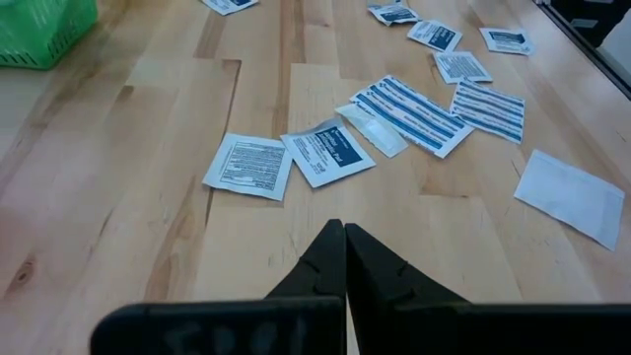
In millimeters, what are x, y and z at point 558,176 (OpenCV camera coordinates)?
(174, -3, 229)

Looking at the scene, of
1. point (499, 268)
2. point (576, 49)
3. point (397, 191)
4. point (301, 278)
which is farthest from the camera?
point (576, 49)

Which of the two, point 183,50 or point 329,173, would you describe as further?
point 183,50

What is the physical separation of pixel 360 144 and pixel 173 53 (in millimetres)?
188

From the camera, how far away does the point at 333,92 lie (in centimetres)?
26.8

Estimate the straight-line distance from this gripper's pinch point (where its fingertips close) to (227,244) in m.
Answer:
0.092

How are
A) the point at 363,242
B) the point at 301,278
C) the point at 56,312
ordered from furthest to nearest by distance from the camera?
the point at 56,312
the point at 363,242
the point at 301,278

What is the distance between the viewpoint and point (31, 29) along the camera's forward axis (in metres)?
0.227

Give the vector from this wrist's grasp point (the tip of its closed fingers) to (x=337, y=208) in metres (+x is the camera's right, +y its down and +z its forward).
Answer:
(0.002, -0.001, 0.088)

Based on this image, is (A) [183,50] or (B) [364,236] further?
(A) [183,50]

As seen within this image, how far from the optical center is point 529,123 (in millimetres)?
264

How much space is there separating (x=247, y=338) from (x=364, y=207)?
167 millimetres

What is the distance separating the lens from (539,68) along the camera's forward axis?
32.0cm

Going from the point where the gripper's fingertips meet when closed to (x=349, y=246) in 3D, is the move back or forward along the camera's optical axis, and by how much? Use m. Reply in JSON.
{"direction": "back", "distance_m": 0.023}

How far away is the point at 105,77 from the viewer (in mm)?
255

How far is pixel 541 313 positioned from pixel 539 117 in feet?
0.964

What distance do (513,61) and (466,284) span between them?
0.856 feet

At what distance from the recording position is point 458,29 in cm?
35.6

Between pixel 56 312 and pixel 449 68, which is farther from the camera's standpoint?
pixel 449 68

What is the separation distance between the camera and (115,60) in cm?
27.0

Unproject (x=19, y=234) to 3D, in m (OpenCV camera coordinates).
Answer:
(-0.161, 0.029, 0.170)

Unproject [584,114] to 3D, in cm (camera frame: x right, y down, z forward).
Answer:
(23.4, -5.7, 27.8)

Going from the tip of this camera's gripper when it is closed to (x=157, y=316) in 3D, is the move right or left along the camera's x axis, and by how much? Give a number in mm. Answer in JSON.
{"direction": "left", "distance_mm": 28}

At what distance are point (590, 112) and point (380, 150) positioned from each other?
0.207 meters

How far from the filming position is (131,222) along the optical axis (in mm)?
180

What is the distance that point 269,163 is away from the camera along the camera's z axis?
8.40 inches

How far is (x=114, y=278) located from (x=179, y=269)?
0.103ft
